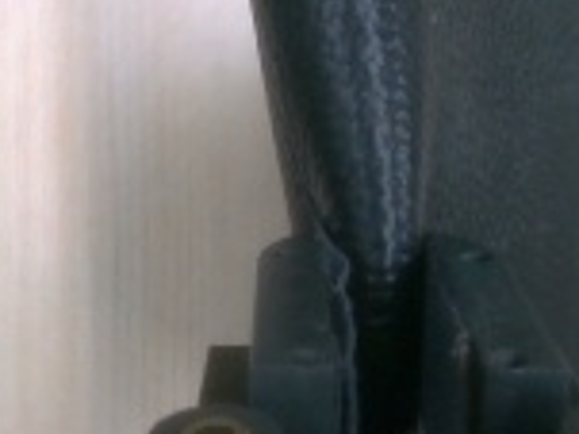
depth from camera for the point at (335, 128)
9.3 cm.
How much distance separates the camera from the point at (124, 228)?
15.6 cm.
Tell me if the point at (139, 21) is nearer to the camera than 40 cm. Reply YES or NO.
YES.
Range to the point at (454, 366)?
8.0 cm.
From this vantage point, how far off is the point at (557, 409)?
7.2 cm.
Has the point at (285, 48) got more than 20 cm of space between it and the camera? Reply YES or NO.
NO.
